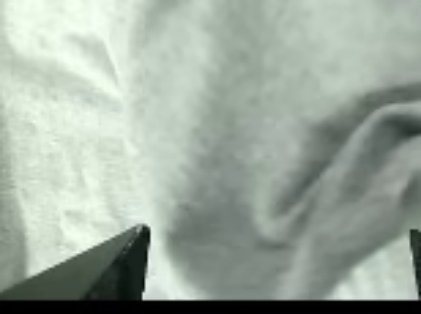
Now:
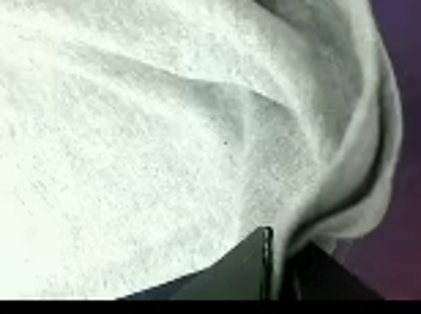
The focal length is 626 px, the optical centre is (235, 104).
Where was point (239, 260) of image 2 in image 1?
on the gripper
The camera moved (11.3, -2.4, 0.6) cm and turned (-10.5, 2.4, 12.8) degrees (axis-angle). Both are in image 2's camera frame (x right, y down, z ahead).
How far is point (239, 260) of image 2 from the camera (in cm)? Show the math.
In image 1: it moves with the camera, so can't triangulate
Estimated depth ≈ 16.0 cm
